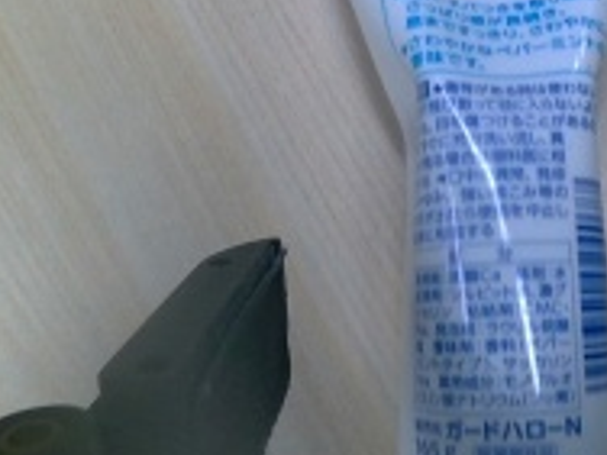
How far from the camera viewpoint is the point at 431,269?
10.2 centimetres

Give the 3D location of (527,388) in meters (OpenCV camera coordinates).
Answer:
(0.031, 0.023, 0.094)

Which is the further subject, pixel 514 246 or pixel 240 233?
pixel 240 233

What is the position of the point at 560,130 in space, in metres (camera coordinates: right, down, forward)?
(0.038, -0.015, 0.100)

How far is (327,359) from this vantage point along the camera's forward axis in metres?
0.140

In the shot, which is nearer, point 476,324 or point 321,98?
point 476,324

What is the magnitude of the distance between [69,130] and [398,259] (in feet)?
0.233

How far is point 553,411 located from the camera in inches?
3.68

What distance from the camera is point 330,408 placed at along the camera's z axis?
0.139 meters

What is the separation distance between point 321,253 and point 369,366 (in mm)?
24

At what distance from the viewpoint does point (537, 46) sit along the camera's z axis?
0.106m

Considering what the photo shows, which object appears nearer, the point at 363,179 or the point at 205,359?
the point at 205,359

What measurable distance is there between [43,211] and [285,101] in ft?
0.173

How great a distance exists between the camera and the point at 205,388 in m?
0.072

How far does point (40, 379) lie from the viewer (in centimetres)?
14.9

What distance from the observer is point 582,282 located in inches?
3.80

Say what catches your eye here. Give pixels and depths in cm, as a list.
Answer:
- white squeezable plastic tube (505, 259): 9.7 cm
